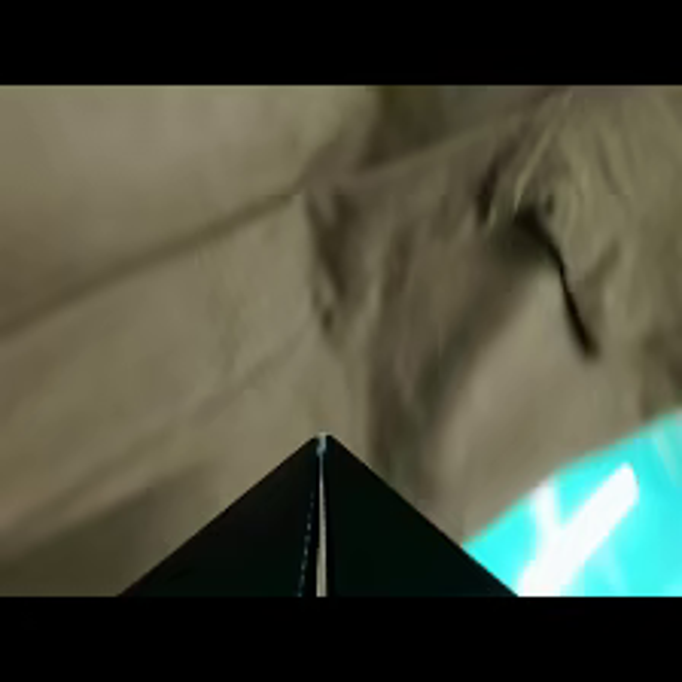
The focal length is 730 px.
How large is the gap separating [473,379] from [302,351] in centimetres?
9.7

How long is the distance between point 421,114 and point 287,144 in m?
0.078

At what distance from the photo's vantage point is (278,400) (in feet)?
0.907

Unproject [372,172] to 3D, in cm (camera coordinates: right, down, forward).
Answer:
(2.3, -7.6, 30.9)

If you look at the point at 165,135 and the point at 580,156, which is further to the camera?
the point at 580,156

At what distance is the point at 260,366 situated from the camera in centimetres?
27.2

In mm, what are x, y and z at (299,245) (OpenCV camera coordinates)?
(-7, -42, 285)

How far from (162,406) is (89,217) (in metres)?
0.066

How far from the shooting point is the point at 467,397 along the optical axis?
0.337 m

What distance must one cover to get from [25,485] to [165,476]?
46mm

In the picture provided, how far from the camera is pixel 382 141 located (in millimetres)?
312

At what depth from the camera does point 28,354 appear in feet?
0.724

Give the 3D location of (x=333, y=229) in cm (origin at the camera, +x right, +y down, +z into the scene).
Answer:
(0.6, -4.9, 29.5)

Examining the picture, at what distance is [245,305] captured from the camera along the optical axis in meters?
0.269

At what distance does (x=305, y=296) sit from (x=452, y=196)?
98mm

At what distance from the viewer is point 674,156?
17.91 inches

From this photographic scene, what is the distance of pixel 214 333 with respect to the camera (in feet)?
0.856

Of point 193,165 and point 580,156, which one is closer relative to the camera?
point 193,165

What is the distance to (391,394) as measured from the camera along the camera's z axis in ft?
1.016

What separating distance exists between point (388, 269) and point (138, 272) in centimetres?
11.3

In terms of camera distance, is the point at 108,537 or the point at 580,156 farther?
the point at 580,156
